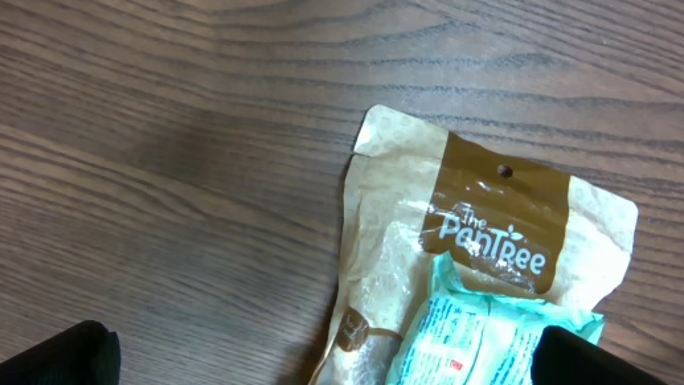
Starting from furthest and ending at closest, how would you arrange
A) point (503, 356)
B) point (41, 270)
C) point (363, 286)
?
point (41, 270)
point (363, 286)
point (503, 356)

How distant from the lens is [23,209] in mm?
228

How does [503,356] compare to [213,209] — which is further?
[213,209]

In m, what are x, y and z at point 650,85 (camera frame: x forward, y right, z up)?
(0.229, 0.159, 0.055)

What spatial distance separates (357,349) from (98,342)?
149 mm

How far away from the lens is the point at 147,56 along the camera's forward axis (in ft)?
0.707

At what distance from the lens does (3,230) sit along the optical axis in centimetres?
23.0

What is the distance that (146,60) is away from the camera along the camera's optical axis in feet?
0.708

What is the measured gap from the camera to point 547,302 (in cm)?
19.6

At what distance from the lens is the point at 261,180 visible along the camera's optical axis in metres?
0.230

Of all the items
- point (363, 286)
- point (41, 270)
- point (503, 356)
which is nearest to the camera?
point (503, 356)

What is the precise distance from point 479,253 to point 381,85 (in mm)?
97

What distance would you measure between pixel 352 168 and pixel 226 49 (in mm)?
89

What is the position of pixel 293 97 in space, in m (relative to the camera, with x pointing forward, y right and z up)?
(0.222, -0.026, 0.049)

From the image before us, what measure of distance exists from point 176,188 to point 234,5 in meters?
0.100

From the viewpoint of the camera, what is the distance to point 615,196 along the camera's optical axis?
23.8 centimetres

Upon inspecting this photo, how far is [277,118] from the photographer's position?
0.736 feet

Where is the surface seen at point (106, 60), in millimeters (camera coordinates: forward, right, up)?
(215, -122, 68)

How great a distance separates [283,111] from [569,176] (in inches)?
6.11

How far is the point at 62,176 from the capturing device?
0.225 metres

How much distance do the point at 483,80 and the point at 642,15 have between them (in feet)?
0.274
